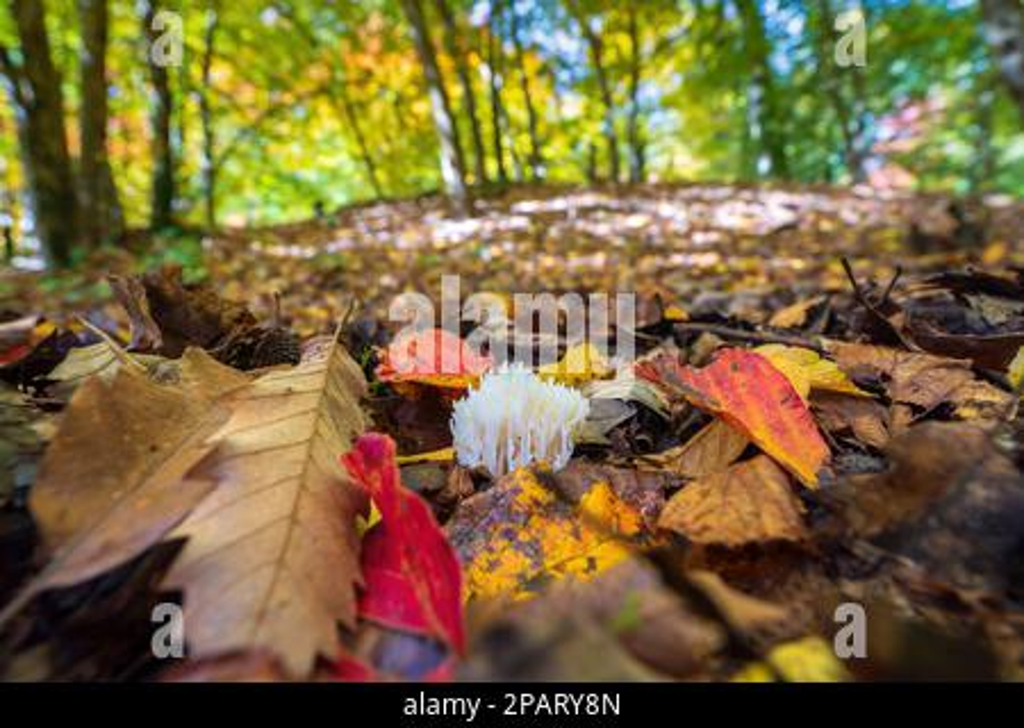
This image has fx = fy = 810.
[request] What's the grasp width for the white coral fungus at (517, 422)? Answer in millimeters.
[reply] 50 mm
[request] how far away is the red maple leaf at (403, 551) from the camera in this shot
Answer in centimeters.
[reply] 21 cm
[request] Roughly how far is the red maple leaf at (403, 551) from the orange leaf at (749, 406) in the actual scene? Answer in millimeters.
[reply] 136 mm
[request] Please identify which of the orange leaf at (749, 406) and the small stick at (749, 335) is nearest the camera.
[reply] the orange leaf
